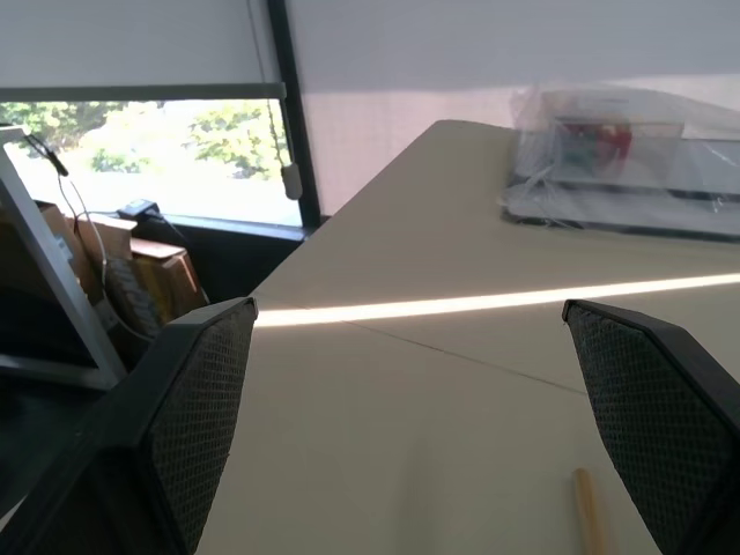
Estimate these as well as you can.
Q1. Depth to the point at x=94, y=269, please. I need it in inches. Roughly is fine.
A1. 47 inches.

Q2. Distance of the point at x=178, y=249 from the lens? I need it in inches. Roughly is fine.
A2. 46 inches.

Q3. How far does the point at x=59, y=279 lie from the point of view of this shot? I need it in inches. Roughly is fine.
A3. 41 inches.

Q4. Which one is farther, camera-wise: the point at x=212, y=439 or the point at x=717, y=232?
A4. The point at x=717, y=232.

